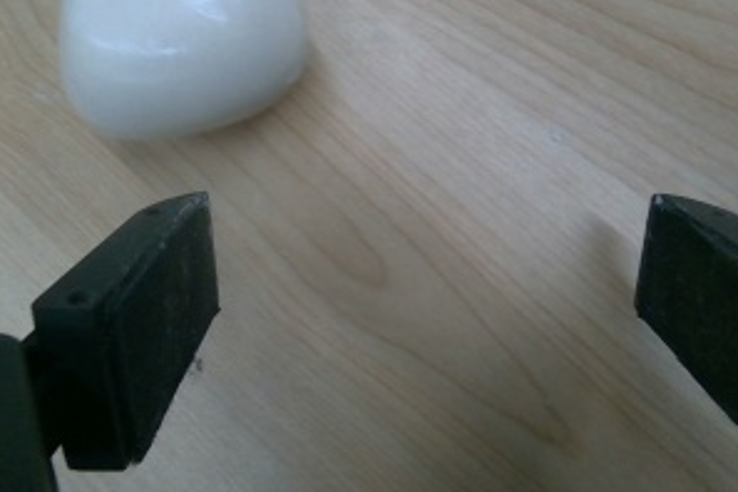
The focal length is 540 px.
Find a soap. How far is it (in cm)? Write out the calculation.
Location: (175, 8)
Edge pixels: (60, 17), (301, 17)
Size in pixels = 301 - 60 = 241 px
True size ~ 4.6 cm
Depth = focal length * true size / size in pixels = 540 * 4.6 / 241 = 10.3 cm
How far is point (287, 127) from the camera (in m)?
0.12
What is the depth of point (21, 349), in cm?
6.1
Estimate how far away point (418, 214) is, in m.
0.12
